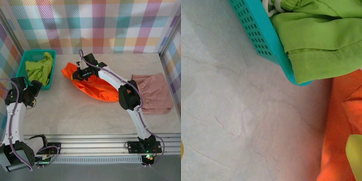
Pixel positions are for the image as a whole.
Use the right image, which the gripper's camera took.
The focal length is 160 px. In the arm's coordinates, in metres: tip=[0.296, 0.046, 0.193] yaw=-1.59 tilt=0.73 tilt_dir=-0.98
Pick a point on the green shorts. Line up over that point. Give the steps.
Green shorts: at (328, 27)
Going straight down, the gripper lands at: (190, 100)
Offset right in the image: about 0.105 m
Offset up in the image: about 0.087 m
Image right, in the arm's axes = (cos(yaw), sin(yaw)) = (cos(-1.59), sin(-1.59)) = (-0.019, -1.000)
Image up, in the arm's axes = (-sin(yaw), cos(yaw)) = (1.000, -0.019)
Move = offset right * image right + offset up * image up = 0.105 * (-0.019, -1.000) + 0.087 * (1.000, -0.019) = (0.085, -0.107) m
Goal = tip + move = (0.296, 0.046) + (0.085, -0.107) = (0.381, -0.061) m
Length of the move = sqrt(0.085^2 + (-0.107)^2) = 0.137 m
Lined up before the move (within 0.02 m)? 0.137 >= 0.02, so no
